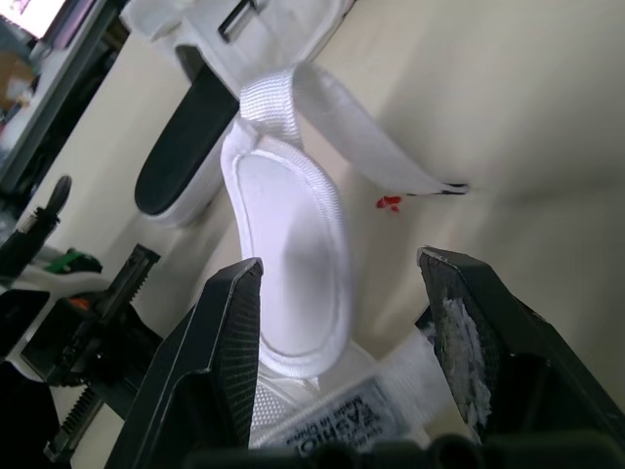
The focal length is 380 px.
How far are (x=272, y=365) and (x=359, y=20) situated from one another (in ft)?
0.768

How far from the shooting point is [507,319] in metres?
0.066

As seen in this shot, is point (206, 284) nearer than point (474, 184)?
Yes

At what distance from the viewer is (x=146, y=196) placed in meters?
0.289

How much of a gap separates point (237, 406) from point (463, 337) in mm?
46

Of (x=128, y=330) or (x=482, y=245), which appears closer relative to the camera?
(x=482, y=245)

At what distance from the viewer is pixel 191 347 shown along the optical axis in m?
0.065

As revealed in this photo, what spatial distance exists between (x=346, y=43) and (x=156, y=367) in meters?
0.249

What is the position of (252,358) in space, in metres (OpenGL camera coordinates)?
(-0.014, -0.028, -0.088)

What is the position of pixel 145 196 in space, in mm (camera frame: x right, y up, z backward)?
(-129, 31, -290)

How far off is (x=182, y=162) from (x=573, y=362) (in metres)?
0.266

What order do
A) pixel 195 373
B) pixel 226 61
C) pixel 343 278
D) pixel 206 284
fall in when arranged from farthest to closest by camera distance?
pixel 226 61, pixel 343 278, pixel 206 284, pixel 195 373

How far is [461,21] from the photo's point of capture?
198 mm

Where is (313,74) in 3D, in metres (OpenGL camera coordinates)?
(0.000, 0.048, -0.111)

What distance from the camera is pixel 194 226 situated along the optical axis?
0.931 ft

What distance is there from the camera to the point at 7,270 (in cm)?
16.3

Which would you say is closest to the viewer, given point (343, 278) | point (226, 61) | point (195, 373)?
point (195, 373)

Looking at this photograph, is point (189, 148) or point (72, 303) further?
point (189, 148)

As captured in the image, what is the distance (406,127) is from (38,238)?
0.183 m

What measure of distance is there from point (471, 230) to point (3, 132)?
5.197 feet

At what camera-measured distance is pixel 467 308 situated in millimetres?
74

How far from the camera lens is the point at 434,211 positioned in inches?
6.59

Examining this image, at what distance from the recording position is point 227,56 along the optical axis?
24.7 cm
